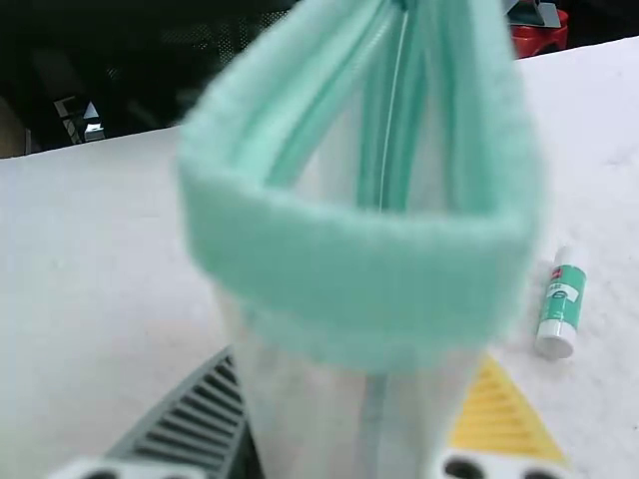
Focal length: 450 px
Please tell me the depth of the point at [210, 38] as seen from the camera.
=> 53.6 cm.
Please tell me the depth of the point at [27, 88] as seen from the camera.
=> 119.8 cm.
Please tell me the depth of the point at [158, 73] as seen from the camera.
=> 56.2 cm.
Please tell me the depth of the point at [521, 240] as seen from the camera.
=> 31.1 cm.
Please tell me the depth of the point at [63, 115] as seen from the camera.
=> 140.0 cm.
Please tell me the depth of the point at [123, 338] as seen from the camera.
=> 27.1 cm.
